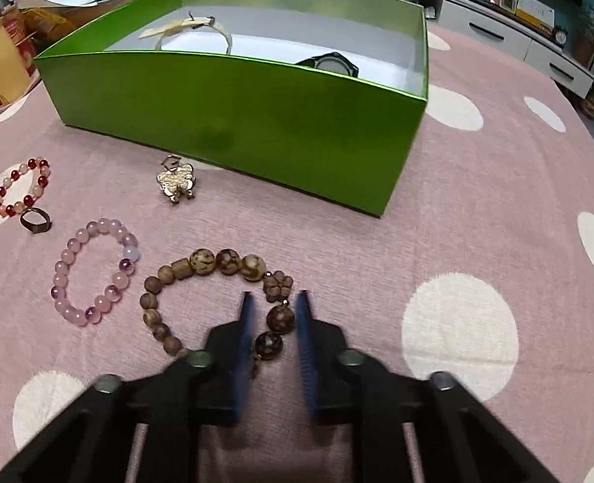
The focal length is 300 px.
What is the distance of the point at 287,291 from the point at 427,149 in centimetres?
14.3

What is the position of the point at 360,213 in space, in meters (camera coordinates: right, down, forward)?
(0.034, -0.015, 0.161)

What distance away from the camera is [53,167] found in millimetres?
169

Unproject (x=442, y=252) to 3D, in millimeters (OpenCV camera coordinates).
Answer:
(78, 7, 150)

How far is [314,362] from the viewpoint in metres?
0.085

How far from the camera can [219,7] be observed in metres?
0.256

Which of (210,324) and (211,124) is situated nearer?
(210,324)

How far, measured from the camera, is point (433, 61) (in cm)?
28.4

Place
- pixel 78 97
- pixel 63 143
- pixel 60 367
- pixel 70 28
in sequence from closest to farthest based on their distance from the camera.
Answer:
pixel 60 367 < pixel 78 97 < pixel 63 143 < pixel 70 28

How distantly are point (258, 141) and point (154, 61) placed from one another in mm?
68

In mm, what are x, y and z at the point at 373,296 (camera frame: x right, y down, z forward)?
(36, 26, 136)

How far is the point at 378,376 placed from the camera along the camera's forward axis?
0.074 meters

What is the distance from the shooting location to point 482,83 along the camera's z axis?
272 mm

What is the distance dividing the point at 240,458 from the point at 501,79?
0.460m

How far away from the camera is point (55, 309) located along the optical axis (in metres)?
0.118

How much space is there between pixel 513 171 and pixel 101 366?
0.295m

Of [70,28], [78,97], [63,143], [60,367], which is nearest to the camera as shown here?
[60,367]

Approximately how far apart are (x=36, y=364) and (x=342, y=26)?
0.356 meters

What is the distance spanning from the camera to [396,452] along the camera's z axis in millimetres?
50

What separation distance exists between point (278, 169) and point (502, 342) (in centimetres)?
15.1

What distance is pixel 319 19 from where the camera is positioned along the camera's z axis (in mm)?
243

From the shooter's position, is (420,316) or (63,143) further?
(63,143)

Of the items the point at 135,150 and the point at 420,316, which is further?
the point at 135,150
